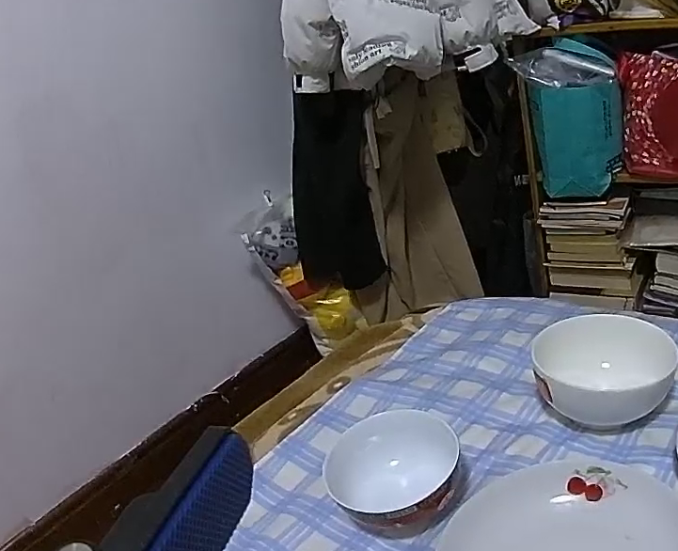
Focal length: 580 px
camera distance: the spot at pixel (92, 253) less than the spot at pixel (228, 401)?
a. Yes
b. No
a. Yes
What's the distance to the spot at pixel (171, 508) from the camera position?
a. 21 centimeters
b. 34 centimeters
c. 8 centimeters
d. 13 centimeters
c. 8 centimeters
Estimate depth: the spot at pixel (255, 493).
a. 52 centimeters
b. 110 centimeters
a. 52 centimeters
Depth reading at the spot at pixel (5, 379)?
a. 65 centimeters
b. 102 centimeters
b. 102 centimeters
